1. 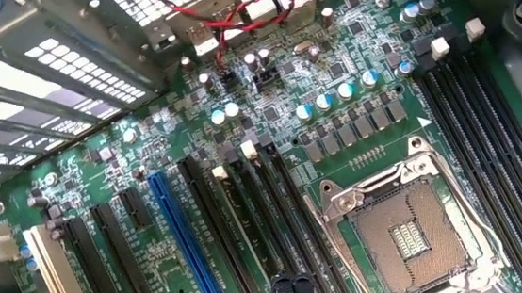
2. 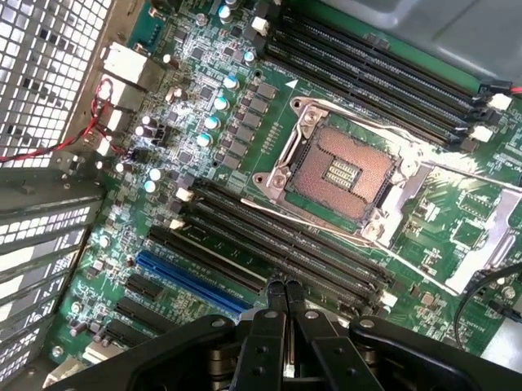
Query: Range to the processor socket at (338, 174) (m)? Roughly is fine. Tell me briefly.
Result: The depth is 0.21 metres.
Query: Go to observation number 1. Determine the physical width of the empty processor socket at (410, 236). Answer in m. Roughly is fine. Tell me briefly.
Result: 0.05 metres wide.
